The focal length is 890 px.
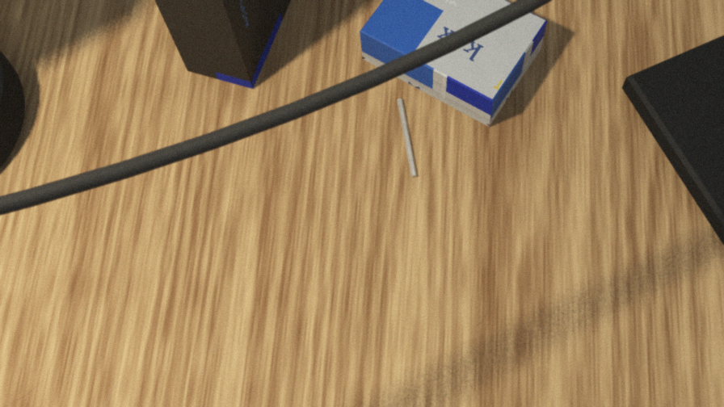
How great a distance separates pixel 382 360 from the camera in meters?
0.417

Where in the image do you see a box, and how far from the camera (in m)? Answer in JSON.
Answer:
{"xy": [464, 70], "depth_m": 0.440}

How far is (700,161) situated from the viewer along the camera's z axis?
0.429 meters

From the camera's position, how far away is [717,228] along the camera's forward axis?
42.5 centimetres

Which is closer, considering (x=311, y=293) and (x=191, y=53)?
(x=311, y=293)

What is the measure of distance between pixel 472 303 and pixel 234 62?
17.0 centimetres

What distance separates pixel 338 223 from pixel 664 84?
17.7 centimetres

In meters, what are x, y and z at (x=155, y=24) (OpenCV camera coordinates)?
(-0.115, -0.100, 0.495)

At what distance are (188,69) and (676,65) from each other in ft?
0.833

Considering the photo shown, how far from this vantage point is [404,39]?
0.449 m

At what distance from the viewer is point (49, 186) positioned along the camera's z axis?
216mm

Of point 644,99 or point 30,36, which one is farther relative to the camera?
point 30,36

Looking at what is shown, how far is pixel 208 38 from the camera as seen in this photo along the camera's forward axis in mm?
439

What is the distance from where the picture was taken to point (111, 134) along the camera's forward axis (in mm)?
470

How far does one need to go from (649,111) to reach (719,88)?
37 mm

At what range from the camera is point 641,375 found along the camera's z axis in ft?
1.335

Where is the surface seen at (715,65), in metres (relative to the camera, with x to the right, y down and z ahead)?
(0.178, -0.070, 0.448)

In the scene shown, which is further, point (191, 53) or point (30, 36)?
point (30, 36)
